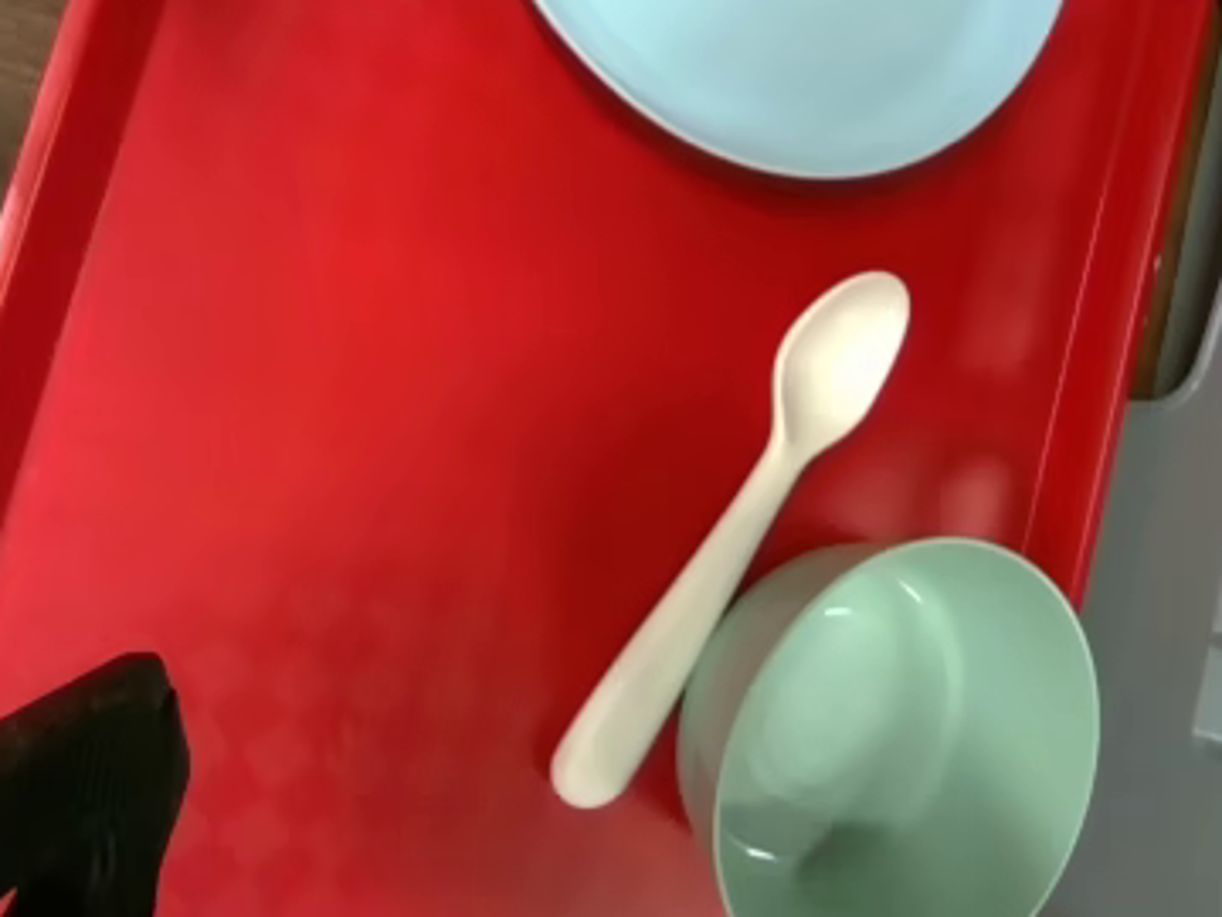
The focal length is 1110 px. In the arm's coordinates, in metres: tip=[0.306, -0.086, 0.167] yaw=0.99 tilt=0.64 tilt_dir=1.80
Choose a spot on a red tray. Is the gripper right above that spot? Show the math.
Red tray: at (358, 409)
Spot straight below the gripper: (366, 460)
Error right in the picture: about -0.002 m
Error up in the picture: about 0.012 m
Picture right, in the arm's axes = (cos(yaw), sin(yaw)) = (cos(0.99), sin(0.99)) = (0.549, 0.836)
Picture up, in the arm's axes = (-sin(yaw), cos(yaw)) = (-0.836, 0.549)
Move = error right * picture right + error up * picture up = -0.002 * (0.549, 0.836) + 0.012 * (-0.836, 0.549) = (-0.011, 0.005) m
Target = tip + move = (0.306, -0.086) + (-0.011, 0.005) = (0.295, -0.081) m
Length of the move = sqrt((-0.011)^2 + 0.005^2) = 0.012 m
Lined up (within 0.02 m)? 0.012 < 0.02, so yes
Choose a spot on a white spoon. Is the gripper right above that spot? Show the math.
White spoon: at (846, 334)
Spot straight below the gripper: (366, 460)
Error right in the picture: about 0.124 m
Error up in the picture: about 0.029 m
Picture right, in the arm's axes = (cos(yaw), sin(yaw)) = (cos(0.99), sin(0.99)) = (0.549, 0.836)
Picture up, in the arm's axes = (-sin(yaw), cos(yaw)) = (-0.836, 0.549)
Move = error right * picture right + error up * picture up = 0.124 * (0.549, 0.836) + 0.029 * (-0.836, 0.549) = (0.044, 0.120) m
Target = tip + move = (0.306, -0.086) + (0.044, 0.120) = (0.350, 0.034) m
Length of the move = sqrt(0.044^2 + 0.120^2) = 0.128 m
Lined up (within 0.02 m)? 0.128 >= 0.02, so no
